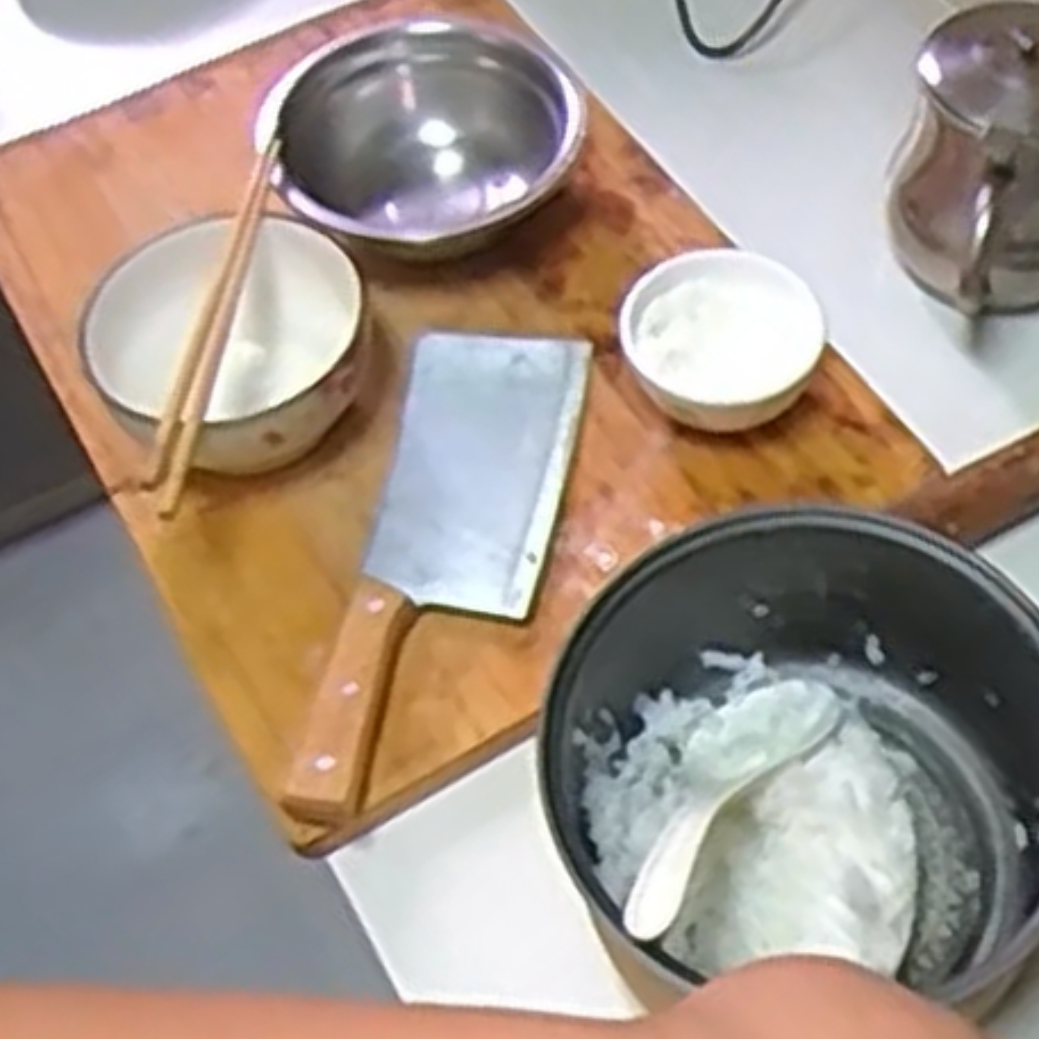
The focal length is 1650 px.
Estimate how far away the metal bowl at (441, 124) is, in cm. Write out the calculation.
Endpoints: (255, 134), (587, 134)
Real span ~ 18.5 cm
Apparent span = 587 - 255 = 332 px
Distance = focal length * real span / apparent span = 1650 * 18.5 / 332 = 91.9 cm
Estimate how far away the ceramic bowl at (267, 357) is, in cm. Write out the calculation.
Endpoints: (79, 346), (367, 346)
Real span ~ 14.4 cm
Apparent span = 367 - 79 = 288 px
Distance = focal length * real span / apparent span = 1650 * 14.4 / 288 = 82.5 cm
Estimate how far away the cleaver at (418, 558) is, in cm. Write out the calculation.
Endpoints: (486, 336), (341, 828)
Real span ~ 24.3 cm
Apparent span = sqrt((486 - 341)**2 + (828 - 336)**2) = 513 px
Distance = focal length * real span / apparent span = 1650 * 24.3 / 513 = 78.2 cm
